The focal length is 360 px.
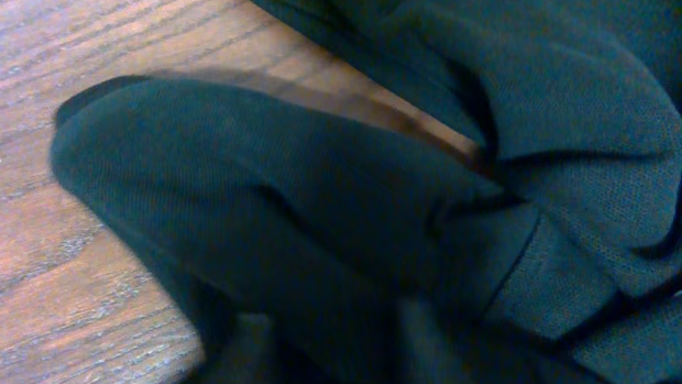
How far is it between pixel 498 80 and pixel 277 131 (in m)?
0.068

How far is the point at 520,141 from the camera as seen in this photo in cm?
10.9

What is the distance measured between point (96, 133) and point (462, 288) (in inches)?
4.62

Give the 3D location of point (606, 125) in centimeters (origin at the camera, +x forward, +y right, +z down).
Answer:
(10.3, 7.7, -1.9)

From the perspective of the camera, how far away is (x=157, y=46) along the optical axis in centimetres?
12.2

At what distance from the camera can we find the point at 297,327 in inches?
3.96

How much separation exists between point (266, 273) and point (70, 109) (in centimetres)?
8.5

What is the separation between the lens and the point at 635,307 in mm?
108

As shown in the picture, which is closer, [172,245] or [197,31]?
[172,245]

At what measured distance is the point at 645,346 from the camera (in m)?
0.103

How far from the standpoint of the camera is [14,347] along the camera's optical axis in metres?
0.099

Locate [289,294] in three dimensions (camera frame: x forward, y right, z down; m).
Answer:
(0.102, -0.015, 0.029)

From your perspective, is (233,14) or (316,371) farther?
(233,14)

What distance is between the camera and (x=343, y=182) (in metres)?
0.107

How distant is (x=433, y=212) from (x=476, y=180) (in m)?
0.018

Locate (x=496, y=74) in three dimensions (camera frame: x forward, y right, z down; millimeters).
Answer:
(107, 47, -35)

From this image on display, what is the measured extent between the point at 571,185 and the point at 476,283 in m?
0.040

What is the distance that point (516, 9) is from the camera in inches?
4.69

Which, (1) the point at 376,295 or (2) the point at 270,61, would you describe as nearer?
(1) the point at 376,295

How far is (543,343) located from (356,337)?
5.6 centimetres

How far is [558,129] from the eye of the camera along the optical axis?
10.6 centimetres
